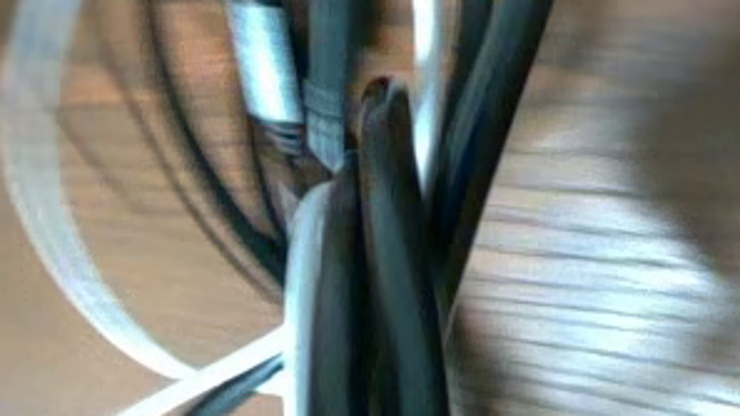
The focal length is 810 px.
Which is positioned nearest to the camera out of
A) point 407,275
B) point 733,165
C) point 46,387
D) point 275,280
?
point 407,275

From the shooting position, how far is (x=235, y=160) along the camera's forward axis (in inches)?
6.73

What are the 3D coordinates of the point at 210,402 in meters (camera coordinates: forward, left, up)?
(0.205, 0.041, -0.050)

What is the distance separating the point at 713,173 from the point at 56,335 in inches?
8.17

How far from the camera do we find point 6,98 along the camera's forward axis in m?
0.23

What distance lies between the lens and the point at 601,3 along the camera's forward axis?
0.369ft

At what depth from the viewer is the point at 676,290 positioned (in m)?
0.12

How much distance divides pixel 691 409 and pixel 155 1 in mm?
131

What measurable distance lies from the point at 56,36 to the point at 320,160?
3.53 inches

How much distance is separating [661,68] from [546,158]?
0.87 inches

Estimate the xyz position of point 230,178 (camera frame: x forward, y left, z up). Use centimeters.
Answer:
(17.4, 3.0, 0.6)

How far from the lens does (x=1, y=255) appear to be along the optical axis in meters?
0.26

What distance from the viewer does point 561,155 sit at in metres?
0.12

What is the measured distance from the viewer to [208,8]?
164mm

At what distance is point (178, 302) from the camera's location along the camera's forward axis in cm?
20.1

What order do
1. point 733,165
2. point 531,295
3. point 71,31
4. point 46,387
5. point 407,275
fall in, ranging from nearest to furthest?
point 407,275 → point 733,165 → point 531,295 → point 71,31 → point 46,387

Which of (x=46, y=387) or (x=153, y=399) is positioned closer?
(x=153, y=399)

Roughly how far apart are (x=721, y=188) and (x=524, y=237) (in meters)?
0.03

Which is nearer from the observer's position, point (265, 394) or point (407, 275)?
point (407, 275)

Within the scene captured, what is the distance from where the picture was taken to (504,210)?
0.13 m

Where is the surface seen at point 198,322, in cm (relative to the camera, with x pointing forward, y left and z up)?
(19.7, 4.2, -2.8)

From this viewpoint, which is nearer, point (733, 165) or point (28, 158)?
point (733, 165)

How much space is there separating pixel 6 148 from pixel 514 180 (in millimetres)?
167
